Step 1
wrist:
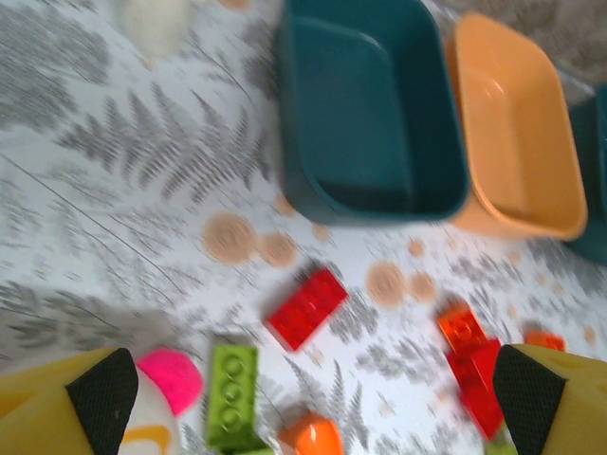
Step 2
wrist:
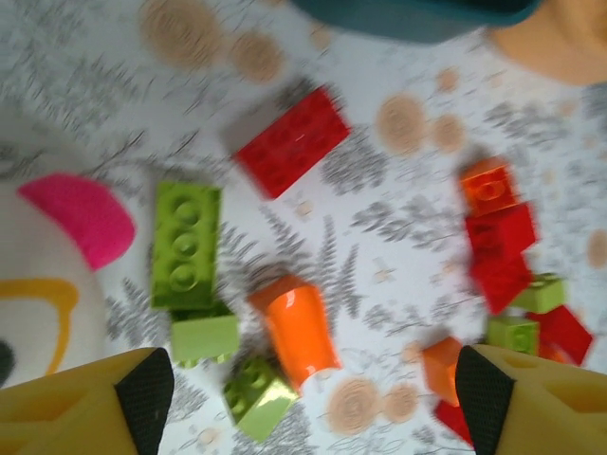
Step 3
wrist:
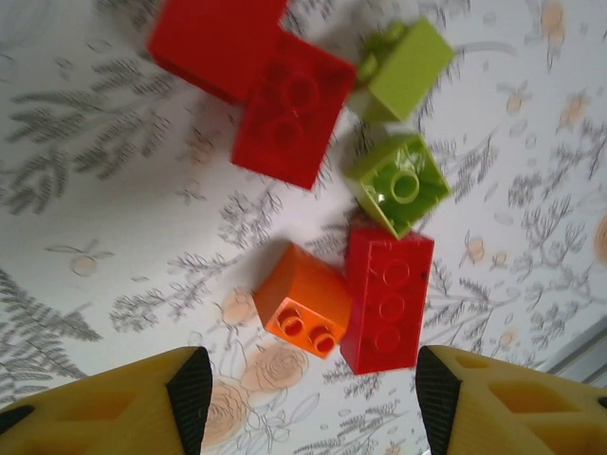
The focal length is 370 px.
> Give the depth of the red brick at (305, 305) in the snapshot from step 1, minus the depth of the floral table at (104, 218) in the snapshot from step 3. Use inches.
5.4 inches.
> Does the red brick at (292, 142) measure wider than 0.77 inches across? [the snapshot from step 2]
Yes.
